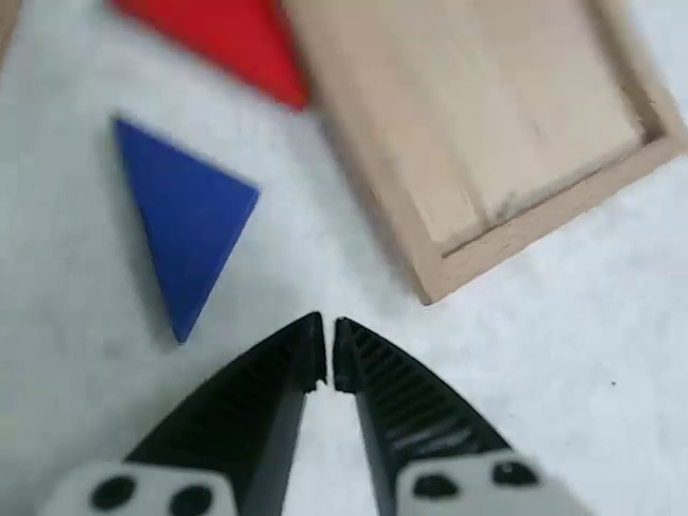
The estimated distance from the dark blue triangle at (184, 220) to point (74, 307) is 42 mm.
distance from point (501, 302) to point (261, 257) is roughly 90 mm
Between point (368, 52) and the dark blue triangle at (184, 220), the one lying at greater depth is point (368, 52).
